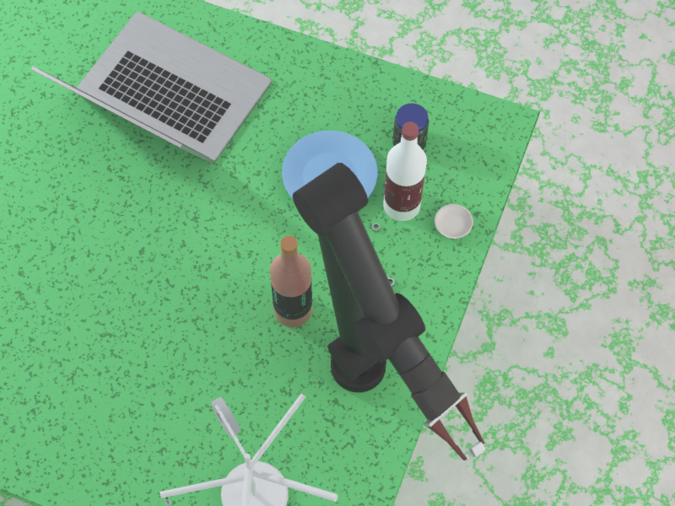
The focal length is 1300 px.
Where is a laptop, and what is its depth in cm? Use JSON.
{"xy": [172, 87], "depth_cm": 275.7}
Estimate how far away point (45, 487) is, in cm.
240.0
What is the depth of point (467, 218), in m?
2.633
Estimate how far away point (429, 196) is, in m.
2.664
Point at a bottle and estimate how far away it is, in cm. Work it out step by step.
Location: (405, 176)
Edge pixels: (386, 169), (424, 174)
Apparent span = √((424 - 386)² + (174 - 169)²) = 38 px
Physical span ≈ 7.3 cm
Distance from the camera = focal length × physical span / apparent span = 1300 × 7.3 / 38 = 249.7 cm
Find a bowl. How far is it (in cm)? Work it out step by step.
Location: (453, 221)
Edge pixels: (441, 208), (466, 234)
Apparent span = √((466 - 441)² + (234 - 208)²) = 36 px
Physical span ≈ 7.4 cm
Distance from the camera = focal length × physical span / apparent span = 1300 × 7.4 / 36 = 267.2 cm
